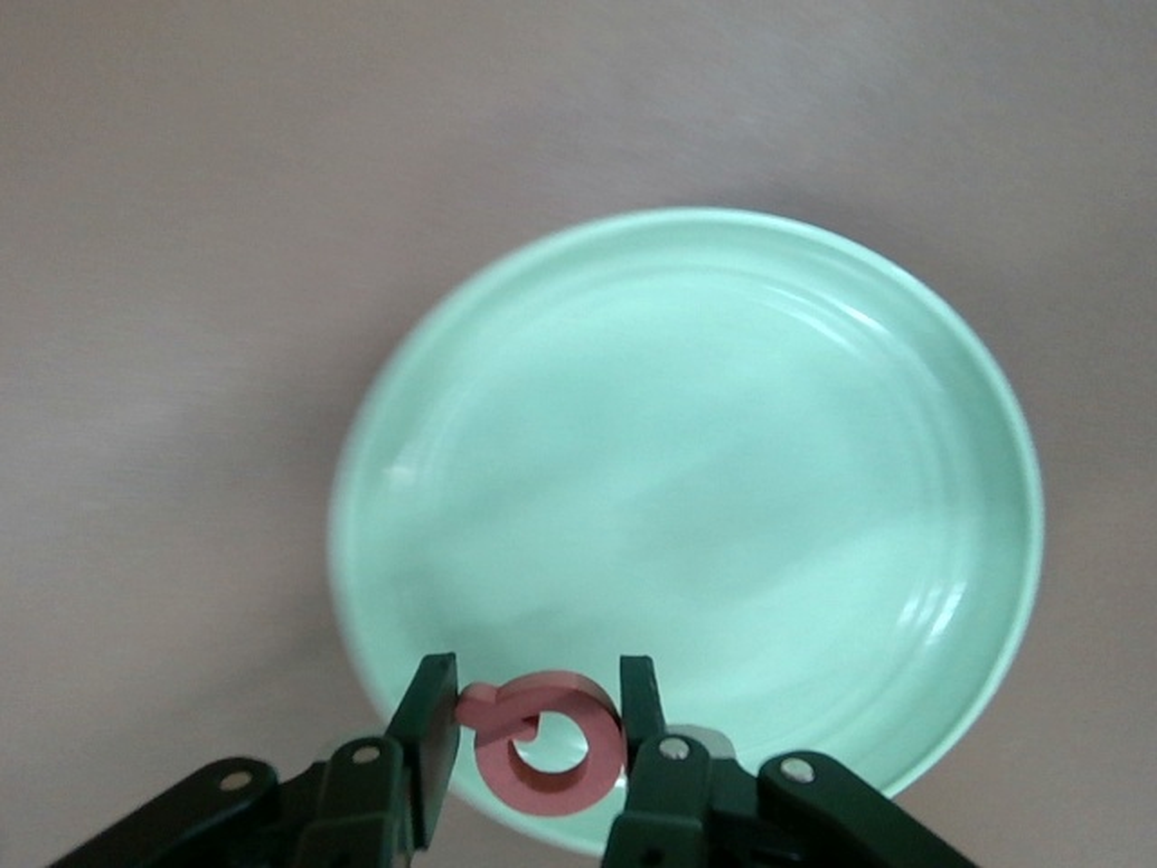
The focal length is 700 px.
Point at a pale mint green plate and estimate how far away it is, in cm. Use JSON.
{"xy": [724, 452], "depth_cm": 21.2}
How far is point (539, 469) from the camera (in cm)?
21.5
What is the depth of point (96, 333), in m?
0.211
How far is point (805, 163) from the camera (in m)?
0.194
